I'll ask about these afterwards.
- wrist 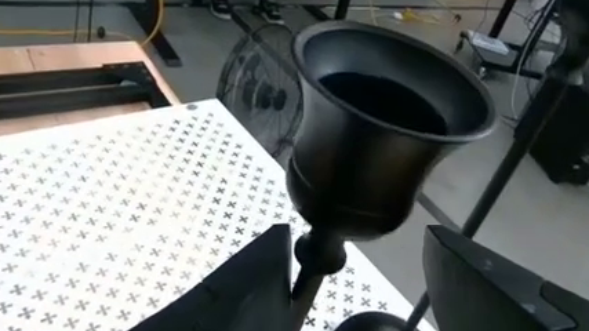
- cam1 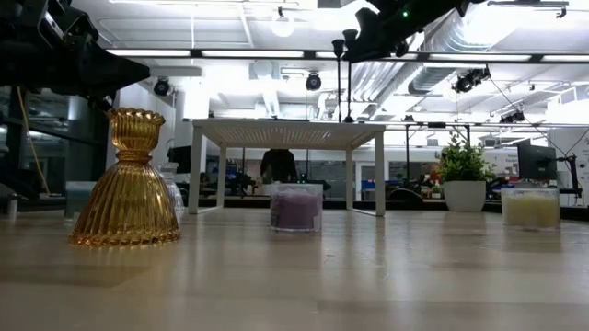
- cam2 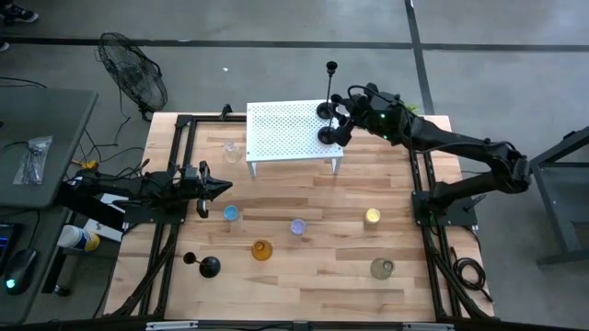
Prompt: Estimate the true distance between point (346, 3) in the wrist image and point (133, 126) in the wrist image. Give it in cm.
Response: Best guess: 330.4 centimetres.

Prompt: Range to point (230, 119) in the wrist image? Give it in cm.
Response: That's 40.5 centimetres.

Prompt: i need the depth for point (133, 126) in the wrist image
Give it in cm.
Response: Close to 37.2 centimetres.

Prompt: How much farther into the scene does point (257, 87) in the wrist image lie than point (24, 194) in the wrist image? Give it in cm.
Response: Looks like 146.5 centimetres.

